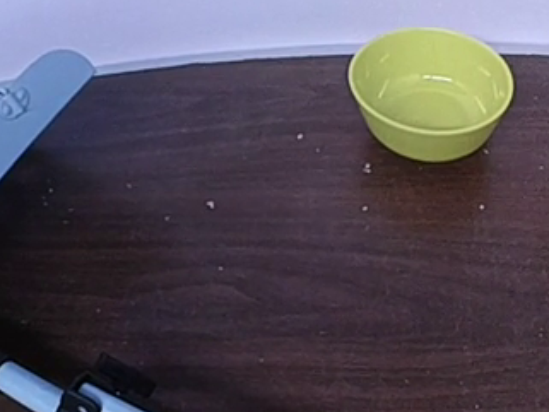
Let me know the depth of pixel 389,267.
35.5 cm or so.
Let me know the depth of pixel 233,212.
39.7 cm or so.
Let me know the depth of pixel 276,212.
39.3 cm or so.
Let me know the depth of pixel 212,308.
35.3 cm or so.
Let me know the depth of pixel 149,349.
34.0 cm or so.
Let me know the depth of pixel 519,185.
38.0 cm or so.
